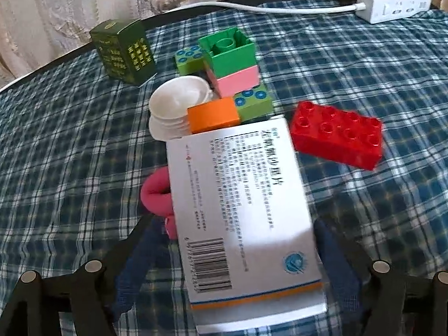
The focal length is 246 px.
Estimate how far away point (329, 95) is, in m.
0.194
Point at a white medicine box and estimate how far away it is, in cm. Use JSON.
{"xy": [241, 219], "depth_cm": 10.3}
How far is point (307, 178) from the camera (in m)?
0.153
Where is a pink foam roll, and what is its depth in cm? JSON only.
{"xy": [157, 195], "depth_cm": 14.2}
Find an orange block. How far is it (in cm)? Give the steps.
Position in the image: (213, 116)
Endpoints: (187, 119), (237, 110)
Span in pixels = √((237 − 187)² + (119 − 110)²) = 51 px
True span ≈ 3.2 cm
Distance from the camera = focal length × true span / span in pixels = 246 × 3.2 / 51 = 15.4 cm
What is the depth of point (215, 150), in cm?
11.7
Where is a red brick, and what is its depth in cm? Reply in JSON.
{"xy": [339, 133], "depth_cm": 14.9}
